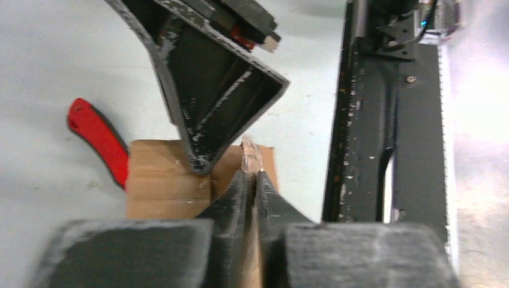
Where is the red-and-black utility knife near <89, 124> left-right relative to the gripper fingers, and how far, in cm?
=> 19.7 cm to the left
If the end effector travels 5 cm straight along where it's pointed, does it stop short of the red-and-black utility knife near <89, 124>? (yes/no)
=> Yes
